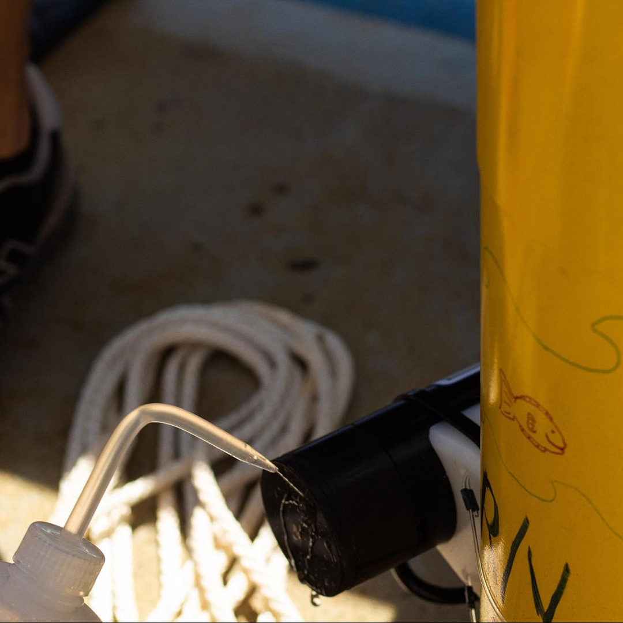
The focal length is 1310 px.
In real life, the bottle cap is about 3.8 cm long.
